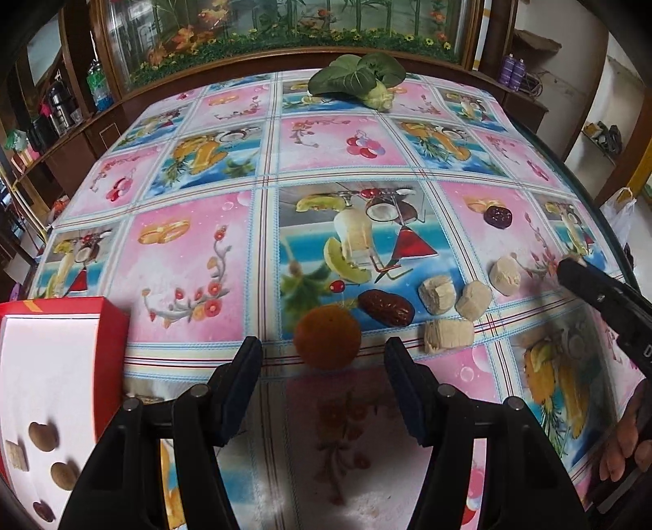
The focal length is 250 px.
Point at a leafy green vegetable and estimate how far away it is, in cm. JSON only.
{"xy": [359, 80], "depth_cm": 26.4}
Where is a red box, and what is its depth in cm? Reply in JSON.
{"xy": [109, 326], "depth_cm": 11.1}
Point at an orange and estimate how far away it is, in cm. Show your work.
Position in the image: (328, 338)
Edge pixels: (309, 311), (347, 365)
Size in the image = √((347 − 309)² + (365 − 311)²) = 66 px
Real size ≈ 3.1 cm
Distance = focal length × real size ÷ size in the image = 250 × 3.1 ÷ 66 = 11.7 cm
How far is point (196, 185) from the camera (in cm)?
20.5
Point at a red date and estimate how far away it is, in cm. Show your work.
Position in the image: (386, 306)
Edge pixels: (357, 300), (414, 316)
Size in the image = √((414 − 357)² + (316 − 300)²) = 59 px
Real size ≈ 3.3 cm
Distance = focal length × real size ÷ size in the image = 250 × 3.3 ÷ 59 = 14.0 cm
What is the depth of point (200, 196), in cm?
19.6
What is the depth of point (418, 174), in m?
0.212
